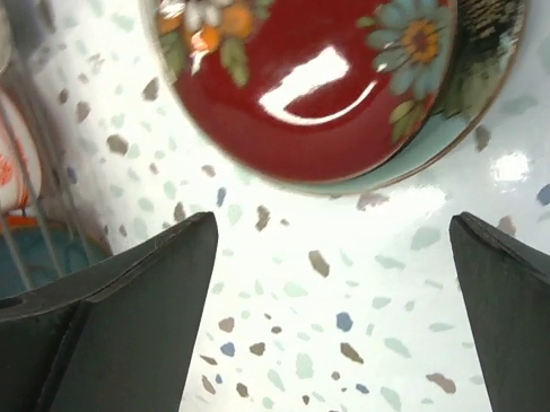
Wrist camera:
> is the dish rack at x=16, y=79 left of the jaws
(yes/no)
yes
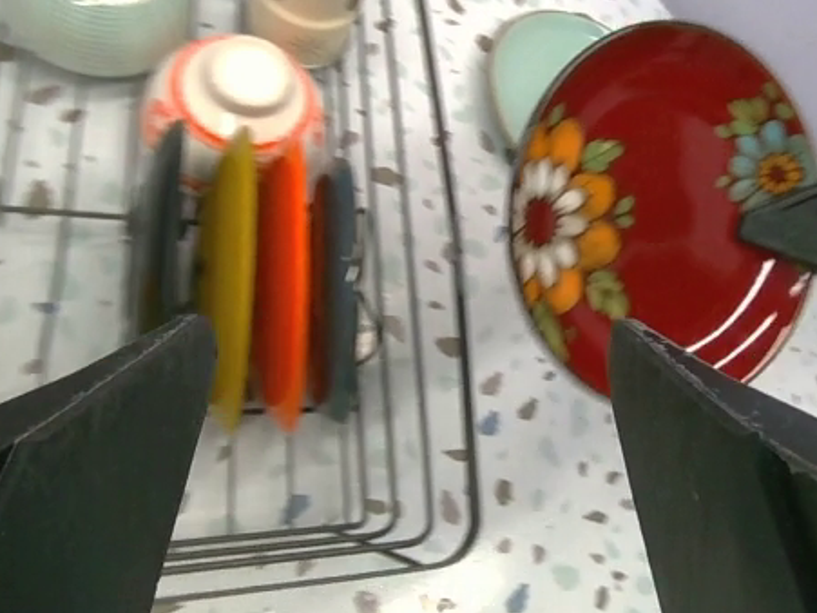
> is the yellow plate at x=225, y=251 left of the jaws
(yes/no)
yes
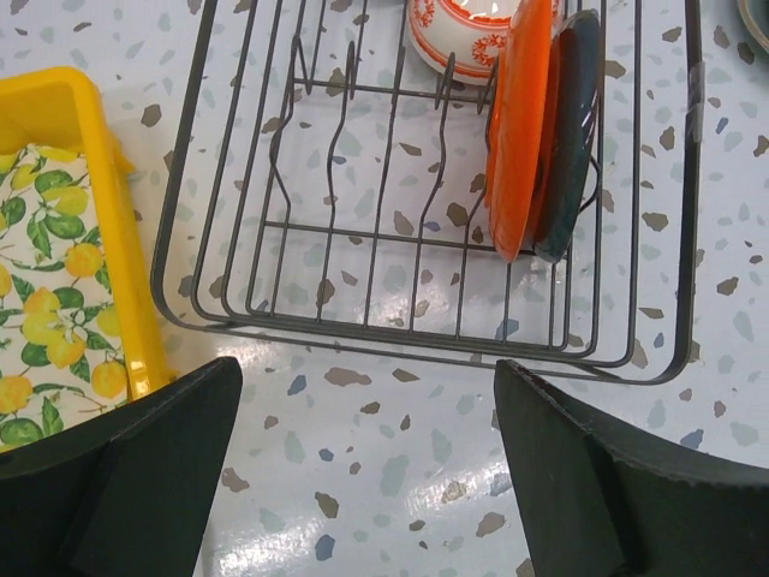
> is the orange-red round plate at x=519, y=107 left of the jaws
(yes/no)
no
